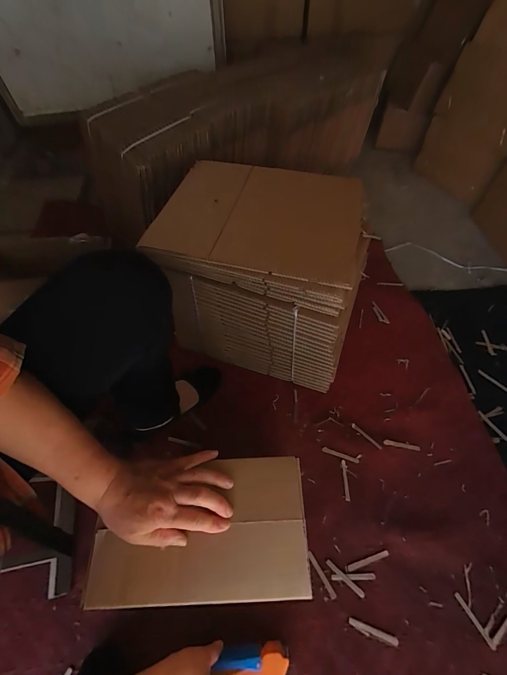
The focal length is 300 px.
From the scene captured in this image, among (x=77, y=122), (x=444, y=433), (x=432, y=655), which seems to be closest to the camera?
(x=432, y=655)

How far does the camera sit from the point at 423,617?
499 mm

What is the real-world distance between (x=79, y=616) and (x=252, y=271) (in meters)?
0.655

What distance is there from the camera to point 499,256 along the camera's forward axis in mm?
853

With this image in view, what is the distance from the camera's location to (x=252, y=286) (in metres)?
0.568

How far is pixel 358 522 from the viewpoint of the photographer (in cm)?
57.0

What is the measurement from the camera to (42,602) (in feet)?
1.713

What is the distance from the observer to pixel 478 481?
0.599 meters

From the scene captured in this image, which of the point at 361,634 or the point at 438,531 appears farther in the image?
the point at 438,531

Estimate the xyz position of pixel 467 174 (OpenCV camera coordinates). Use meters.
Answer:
(0.681, -0.517, 0.966)

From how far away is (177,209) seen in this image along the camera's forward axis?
0.597 metres

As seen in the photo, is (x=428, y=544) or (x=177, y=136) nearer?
(x=428, y=544)

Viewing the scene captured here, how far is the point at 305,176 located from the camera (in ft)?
2.126

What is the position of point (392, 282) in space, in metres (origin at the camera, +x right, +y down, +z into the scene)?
(0.390, -0.156, 0.854)

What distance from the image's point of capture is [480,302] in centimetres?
81.3

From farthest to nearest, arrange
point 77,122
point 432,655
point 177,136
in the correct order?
point 77,122
point 177,136
point 432,655

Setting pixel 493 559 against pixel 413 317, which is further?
pixel 413 317

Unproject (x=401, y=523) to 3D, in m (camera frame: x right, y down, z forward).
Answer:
(0.272, 0.343, 0.561)

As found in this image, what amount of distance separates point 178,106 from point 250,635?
1.161 m

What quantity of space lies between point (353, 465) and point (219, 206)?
0.596m

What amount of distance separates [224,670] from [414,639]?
30.3 centimetres

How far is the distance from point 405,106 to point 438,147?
0.587ft

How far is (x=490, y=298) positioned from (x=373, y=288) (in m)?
0.309
